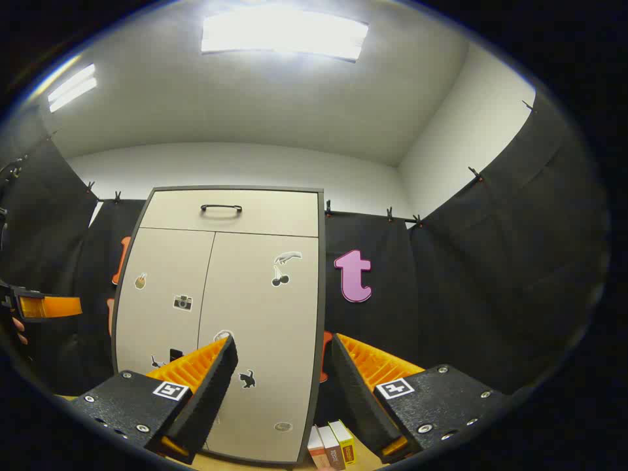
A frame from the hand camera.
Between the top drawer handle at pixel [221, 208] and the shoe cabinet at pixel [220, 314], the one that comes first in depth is the shoe cabinet.
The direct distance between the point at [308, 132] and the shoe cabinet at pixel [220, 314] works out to 2.24 m.
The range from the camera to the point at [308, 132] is 2.06 m.
